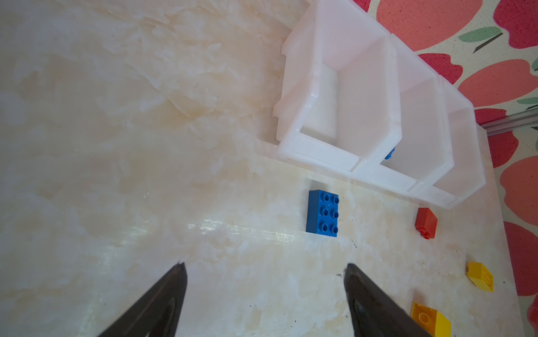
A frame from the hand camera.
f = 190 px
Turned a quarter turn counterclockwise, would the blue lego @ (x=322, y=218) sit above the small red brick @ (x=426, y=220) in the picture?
No
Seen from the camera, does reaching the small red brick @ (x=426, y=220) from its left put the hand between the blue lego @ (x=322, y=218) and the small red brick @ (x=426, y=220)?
Yes
